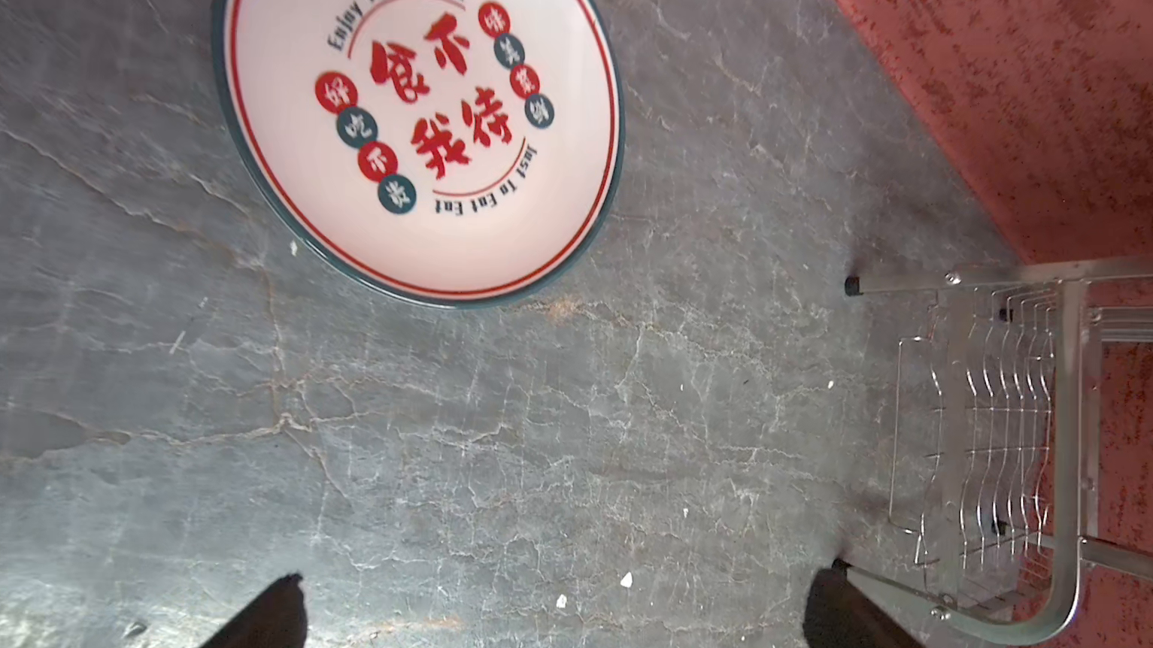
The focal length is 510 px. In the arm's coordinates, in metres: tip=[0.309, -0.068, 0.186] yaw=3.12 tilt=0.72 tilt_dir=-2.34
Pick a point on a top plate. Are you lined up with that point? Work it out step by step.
Top plate: pixel (419, 73)
Going straight down, the gripper lands at: (371, 433)
Gap right in the picture ≈ 0.018 m
Gap up in the picture ≈ 0.168 m
Picture right, in the arm's axes = (cos(yaw), sin(yaw)) = (cos(3.12), sin(3.12)) = (-1.000, 0.022)
Picture up, in the arm's axes = (-sin(yaw), cos(yaw)) = (-0.022, -1.000)
Move = gap right × picture right + gap up × picture up = 0.018 × (-1.000, 0.022) + 0.168 × (-0.022, -1.000) = (-0.022, -0.168) m
Goal = tip + move = (0.309, -0.068) + (-0.022, -0.168) = (0.287, -0.236) m
Length of the move = √((-0.022)² + (-0.168)²) = 0.169 m
Lined up (within 0.02 m)? 0.169 ≥ 0.02, so no
